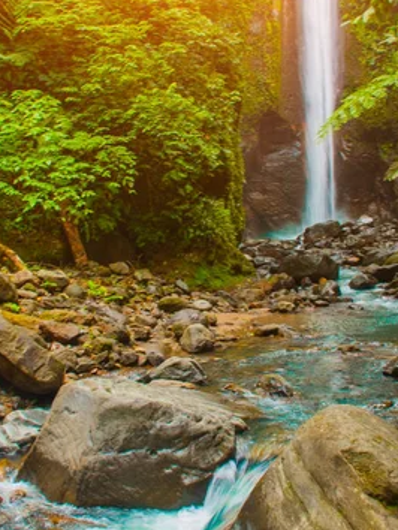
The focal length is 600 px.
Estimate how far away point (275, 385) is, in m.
5.92
